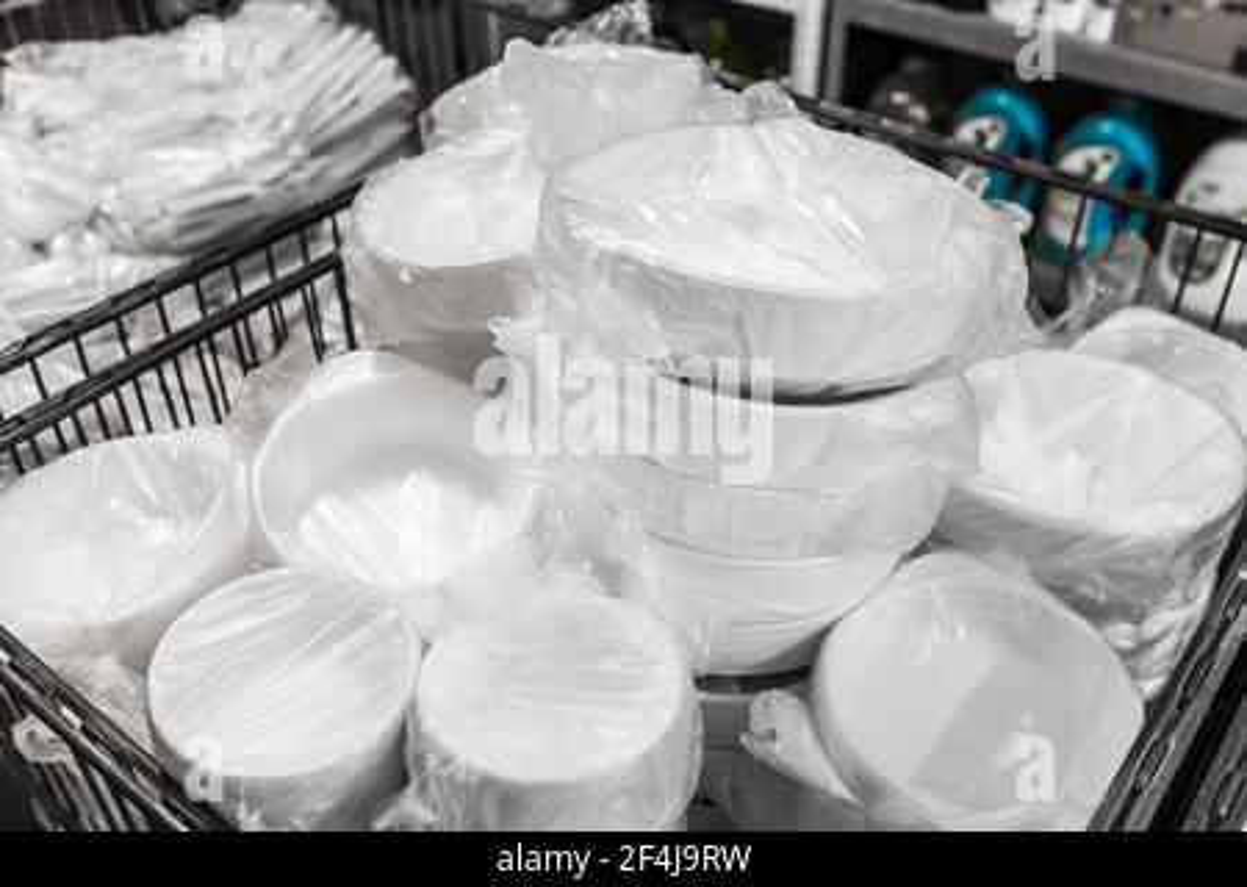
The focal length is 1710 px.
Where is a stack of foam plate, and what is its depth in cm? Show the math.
Pixel: (774, 364)
Endpoints: (774, 120), (780, 669)
Span in pixels = sqrt((780 - 774)^2 + (669 - 120)^2) = 549 px
Actual span: about 23.9 cm
Distance = focal length * actual span / span in pixels = 1710 * 23.9 / 549 = 74.4 cm
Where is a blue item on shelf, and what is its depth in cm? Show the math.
Pixel: (1104, 164)
Endpoints: (1057, 259), (1140, 103)
Span in pixels = sqrt((1140 - 1057)^2 + (259 - 103)^2) = 177 px
Actual span: about 15.3 cm
Distance = focal length * actual span / span in pixels = 1710 * 15.3 / 177 = 147.8 cm
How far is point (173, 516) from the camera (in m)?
0.907
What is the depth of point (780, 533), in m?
0.754
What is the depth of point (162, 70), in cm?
131.7
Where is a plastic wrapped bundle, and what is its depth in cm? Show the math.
Pixel: (777, 256)
Endpoints: (544, 228), (1021, 284)
Span in pixels = sqrt((1021 - 544)^2 + (284 - 228)^2) = 480 px
Actual span: about 20.7 cm
Distance = focal length * actual span / span in pixels = 1710 * 20.7 / 480 = 73.7 cm
